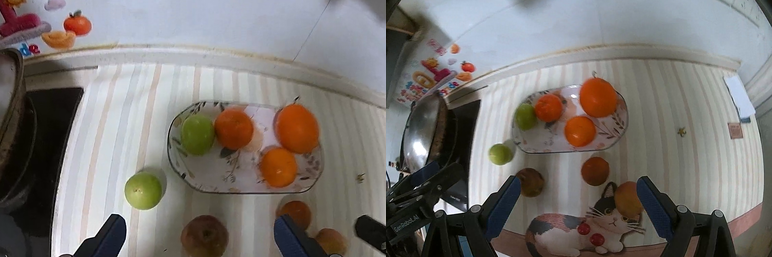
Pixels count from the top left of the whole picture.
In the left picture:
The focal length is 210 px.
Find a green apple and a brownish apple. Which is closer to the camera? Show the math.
Green apple: pixel (197, 135), depth ≈ 30.1 cm
Brownish apple: pixel (203, 237), depth ≈ 25.6 cm
Comparison: 25.6 < 30.1
Closer: brownish apple
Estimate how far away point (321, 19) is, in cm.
27.0
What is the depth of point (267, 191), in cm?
31.4
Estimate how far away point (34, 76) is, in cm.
37.9
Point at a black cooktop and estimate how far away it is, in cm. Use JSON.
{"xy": [50, 137], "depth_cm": 32.8}
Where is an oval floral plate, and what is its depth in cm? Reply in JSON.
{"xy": [232, 181], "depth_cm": 32.8}
